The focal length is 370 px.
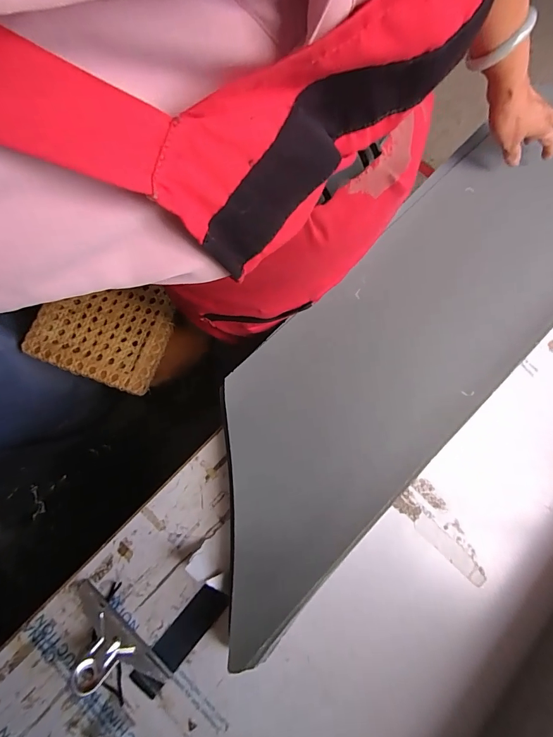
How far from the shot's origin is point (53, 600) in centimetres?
45.8

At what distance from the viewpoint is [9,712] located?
430 millimetres

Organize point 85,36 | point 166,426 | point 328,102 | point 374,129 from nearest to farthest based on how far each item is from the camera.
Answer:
point 85,36 < point 328,102 < point 374,129 < point 166,426

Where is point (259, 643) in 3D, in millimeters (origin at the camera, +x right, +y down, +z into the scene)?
(-18, 294, 396)

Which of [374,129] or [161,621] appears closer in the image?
[374,129]

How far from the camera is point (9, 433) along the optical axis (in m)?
0.803

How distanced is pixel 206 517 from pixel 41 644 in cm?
23.9

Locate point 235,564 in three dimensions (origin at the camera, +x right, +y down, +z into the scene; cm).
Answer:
(-4.8, 22.9, 43.4)

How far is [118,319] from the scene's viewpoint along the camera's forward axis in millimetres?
709

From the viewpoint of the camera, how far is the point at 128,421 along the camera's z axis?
106.1cm

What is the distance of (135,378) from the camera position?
0.664 meters

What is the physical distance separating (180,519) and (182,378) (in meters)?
0.749

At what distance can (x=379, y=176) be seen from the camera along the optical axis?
295 millimetres

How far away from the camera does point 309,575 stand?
17.08 inches

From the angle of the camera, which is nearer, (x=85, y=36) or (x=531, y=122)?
(x=85, y=36)

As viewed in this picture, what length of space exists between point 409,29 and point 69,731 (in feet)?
2.279

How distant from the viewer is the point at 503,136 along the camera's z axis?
19.05 inches

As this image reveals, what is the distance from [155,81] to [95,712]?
0.611 m

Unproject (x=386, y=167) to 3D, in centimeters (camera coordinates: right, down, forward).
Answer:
(8.7, -15.9, 29.3)

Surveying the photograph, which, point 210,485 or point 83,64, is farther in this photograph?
point 210,485

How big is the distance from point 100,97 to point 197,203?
2.32 inches

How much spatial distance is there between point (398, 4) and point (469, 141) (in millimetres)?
536

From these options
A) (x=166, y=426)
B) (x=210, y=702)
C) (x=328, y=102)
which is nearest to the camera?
(x=328, y=102)
